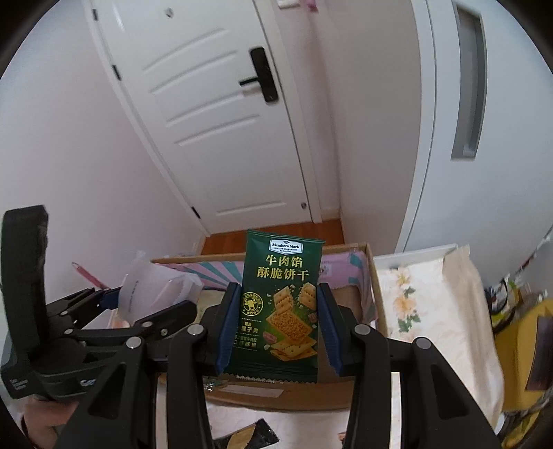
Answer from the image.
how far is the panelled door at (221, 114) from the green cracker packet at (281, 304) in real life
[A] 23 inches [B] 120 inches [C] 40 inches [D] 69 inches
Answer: C
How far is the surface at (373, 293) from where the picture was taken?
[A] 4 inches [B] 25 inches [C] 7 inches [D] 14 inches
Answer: C
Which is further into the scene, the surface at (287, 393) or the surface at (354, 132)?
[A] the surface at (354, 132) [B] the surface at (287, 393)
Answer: A
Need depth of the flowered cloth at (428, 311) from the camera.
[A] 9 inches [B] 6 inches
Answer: A
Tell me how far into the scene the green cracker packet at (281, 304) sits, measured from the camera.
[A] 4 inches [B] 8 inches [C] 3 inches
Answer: A
